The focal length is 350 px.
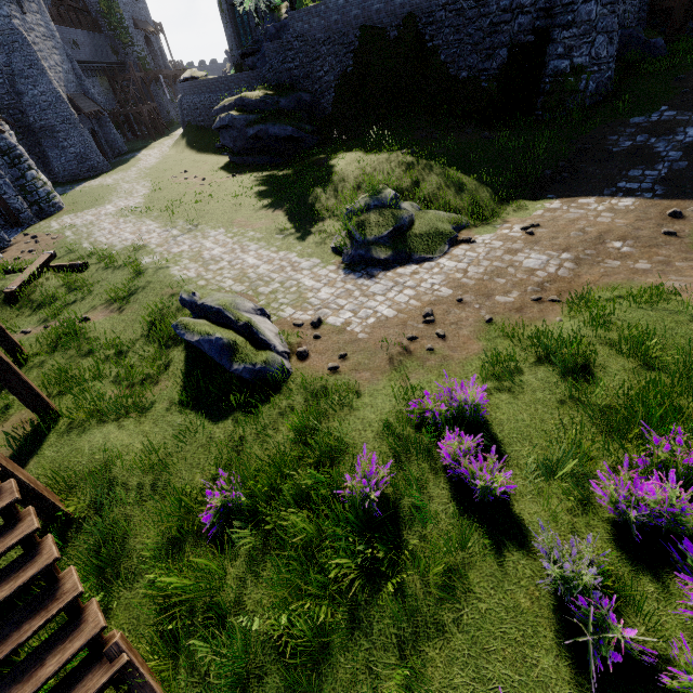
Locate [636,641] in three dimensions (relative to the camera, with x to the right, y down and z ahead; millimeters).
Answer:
(2341, 2385, 2801)

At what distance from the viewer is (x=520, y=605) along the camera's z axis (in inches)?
129

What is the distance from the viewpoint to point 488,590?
3.46 meters

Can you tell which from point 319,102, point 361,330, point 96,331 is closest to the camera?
point 361,330

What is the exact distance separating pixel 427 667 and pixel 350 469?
6.96 ft

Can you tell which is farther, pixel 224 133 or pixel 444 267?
pixel 224 133

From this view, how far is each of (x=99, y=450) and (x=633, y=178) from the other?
1512 cm

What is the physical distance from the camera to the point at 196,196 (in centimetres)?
1873

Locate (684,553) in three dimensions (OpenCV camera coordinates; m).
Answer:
(3.06, 1.87, 3.13)

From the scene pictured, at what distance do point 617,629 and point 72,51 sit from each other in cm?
5320

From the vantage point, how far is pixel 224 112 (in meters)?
23.9

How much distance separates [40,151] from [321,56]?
23127mm

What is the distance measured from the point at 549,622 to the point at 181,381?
6787 mm

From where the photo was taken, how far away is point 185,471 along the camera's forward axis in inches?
210

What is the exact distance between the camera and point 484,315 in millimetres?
7594

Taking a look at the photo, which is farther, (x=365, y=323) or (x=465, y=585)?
(x=365, y=323)

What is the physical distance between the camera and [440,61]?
55.1 feet

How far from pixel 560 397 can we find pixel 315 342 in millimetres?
4614

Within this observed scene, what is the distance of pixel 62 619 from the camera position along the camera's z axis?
3.79m

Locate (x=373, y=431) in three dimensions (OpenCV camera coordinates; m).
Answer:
(0.40, 1.29, 5.27)

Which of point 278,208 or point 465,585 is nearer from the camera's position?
point 465,585

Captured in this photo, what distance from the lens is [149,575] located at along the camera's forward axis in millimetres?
3887

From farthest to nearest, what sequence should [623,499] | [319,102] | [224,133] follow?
[224,133] > [319,102] > [623,499]
